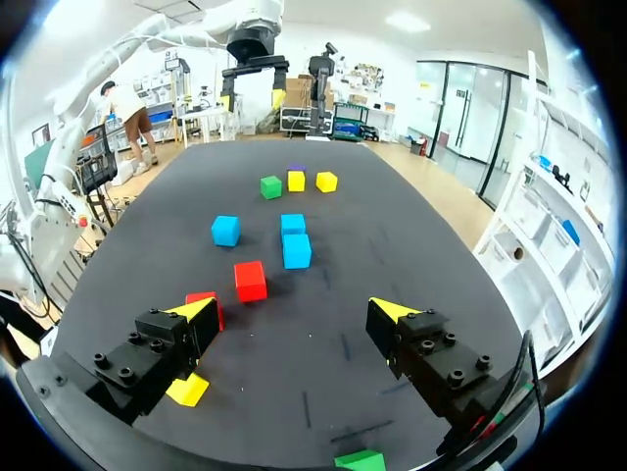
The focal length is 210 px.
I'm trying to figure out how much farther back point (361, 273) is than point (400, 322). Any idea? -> approximately 0.182 m
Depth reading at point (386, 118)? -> approximately 3.985 m
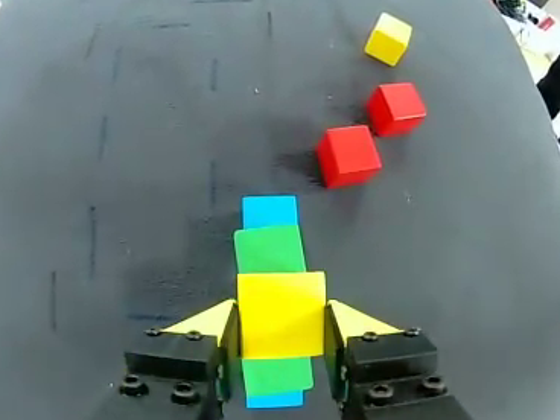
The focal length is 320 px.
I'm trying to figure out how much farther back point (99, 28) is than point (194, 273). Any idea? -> approximately 0.035 m
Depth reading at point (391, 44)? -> approximately 0.233 m
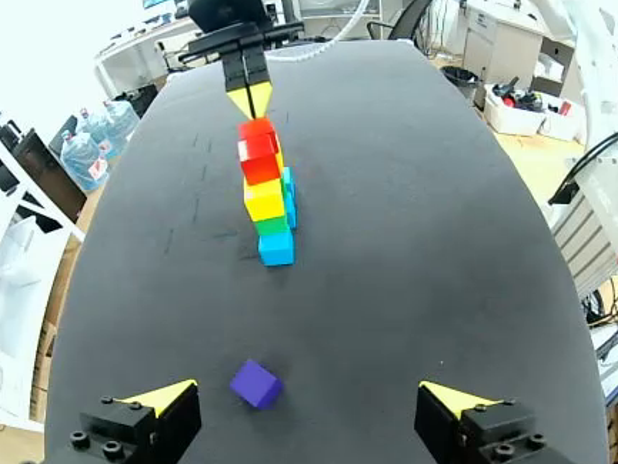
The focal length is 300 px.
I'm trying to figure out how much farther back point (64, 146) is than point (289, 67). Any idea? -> approximately 0.873 m
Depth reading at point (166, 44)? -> approximately 1.752 m
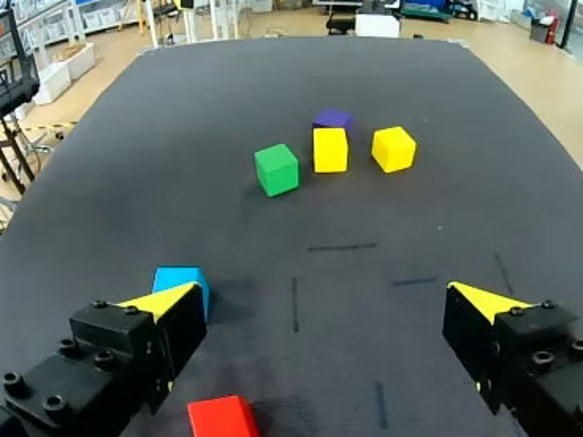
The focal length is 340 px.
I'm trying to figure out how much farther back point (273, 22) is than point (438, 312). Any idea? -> approximately 2.813 m
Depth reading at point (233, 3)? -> approximately 2.605 m
